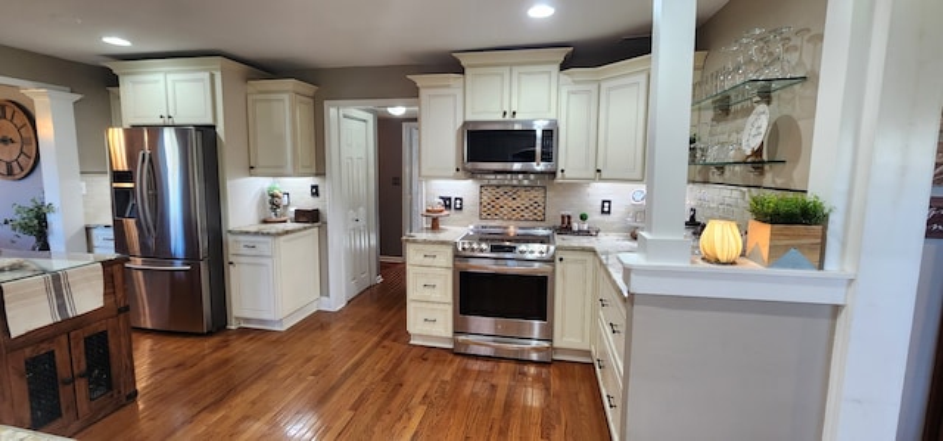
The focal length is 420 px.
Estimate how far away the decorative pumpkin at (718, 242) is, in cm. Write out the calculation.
Opposite edges: (720, 219), (720, 264)
Actual size ≈ 15.9 cm
Size in pixels = 264 − 219 = 45 px
Distance = focal length × actual size / size in pixels = 420 × 15.9 / 45 = 148.4 cm
